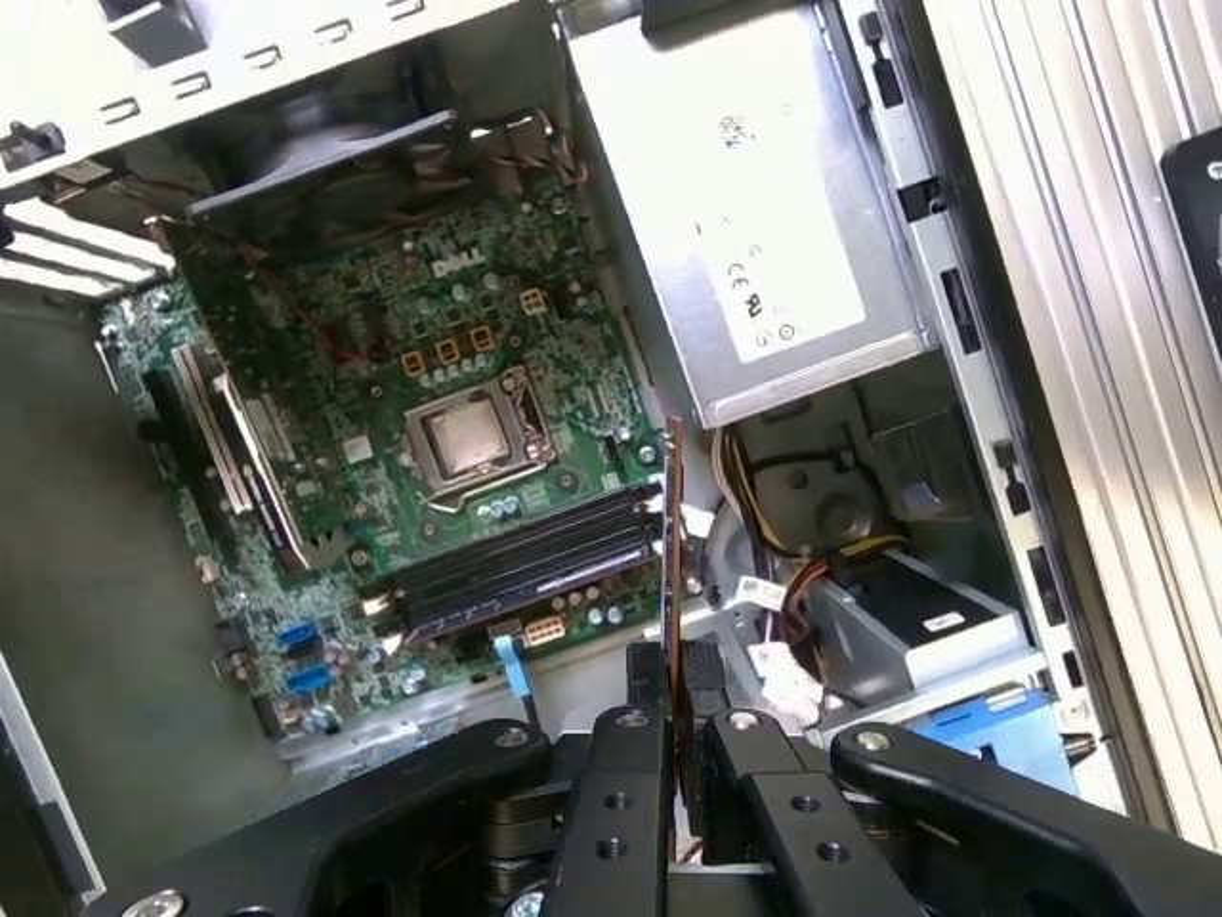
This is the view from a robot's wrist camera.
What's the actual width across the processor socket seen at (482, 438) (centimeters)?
7 cm

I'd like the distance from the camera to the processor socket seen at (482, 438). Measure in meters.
0.38 m

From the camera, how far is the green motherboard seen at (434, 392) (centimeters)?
38 cm

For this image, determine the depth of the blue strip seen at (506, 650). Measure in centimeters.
37 cm

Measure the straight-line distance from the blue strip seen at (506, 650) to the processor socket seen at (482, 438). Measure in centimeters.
11 cm

